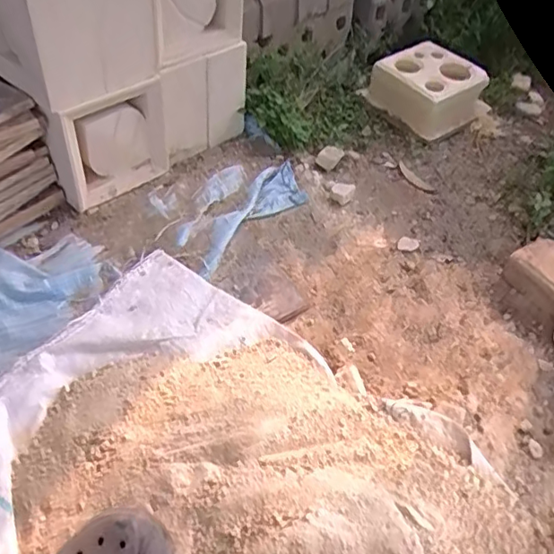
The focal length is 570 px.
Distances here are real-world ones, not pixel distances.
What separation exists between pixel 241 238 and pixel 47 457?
47.6 cm

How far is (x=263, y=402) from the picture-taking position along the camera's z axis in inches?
28.73

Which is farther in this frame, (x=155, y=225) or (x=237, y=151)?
(x=237, y=151)

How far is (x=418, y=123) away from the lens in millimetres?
1321

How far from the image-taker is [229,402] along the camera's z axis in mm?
738

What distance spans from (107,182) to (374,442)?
25.82 inches

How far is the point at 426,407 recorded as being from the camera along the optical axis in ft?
2.510

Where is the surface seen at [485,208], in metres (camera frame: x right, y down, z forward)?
(0.411, -0.135, 1.124)

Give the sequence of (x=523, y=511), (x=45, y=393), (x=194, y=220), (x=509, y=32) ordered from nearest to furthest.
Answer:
(x=523, y=511) < (x=45, y=393) < (x=194, y=220) < (x=509, y=32)

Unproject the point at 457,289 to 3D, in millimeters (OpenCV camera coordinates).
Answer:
(306, 22, 964)

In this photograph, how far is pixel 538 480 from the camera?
721 millimetres

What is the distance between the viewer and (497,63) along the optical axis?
59.74 inches

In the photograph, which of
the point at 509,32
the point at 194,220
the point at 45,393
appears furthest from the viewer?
the point at 509,32

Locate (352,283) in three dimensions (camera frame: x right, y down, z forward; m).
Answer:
(0.129, 0.011, 0.970)

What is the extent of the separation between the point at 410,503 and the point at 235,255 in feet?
1.623

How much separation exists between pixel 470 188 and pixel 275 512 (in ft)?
2.689

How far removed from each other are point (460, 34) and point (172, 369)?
1.212 meters

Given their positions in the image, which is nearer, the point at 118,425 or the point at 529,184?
the point at 118,425

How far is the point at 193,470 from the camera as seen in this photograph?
650 mm

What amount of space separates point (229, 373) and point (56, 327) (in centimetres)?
26.2

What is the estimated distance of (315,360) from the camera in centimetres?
83.6

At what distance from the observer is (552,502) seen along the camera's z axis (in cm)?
69.9

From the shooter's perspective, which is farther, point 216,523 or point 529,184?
point 529,184
